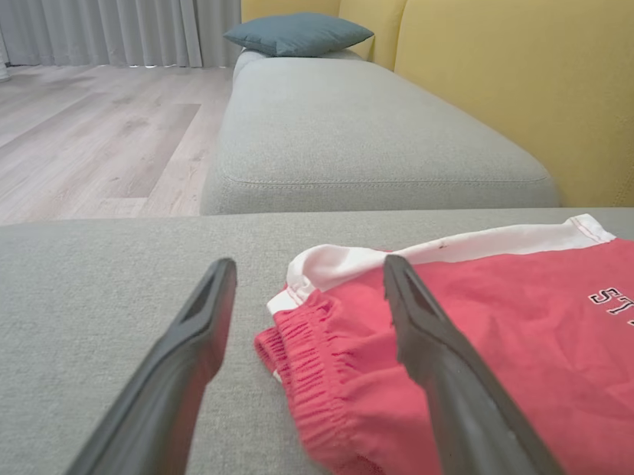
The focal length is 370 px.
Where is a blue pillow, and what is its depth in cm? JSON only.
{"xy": [302, 34], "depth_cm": 146.5}
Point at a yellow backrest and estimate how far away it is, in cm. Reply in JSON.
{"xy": [612, 48], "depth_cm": 52.8}
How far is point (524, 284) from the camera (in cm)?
23.0
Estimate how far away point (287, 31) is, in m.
1.475
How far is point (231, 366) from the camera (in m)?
0.201
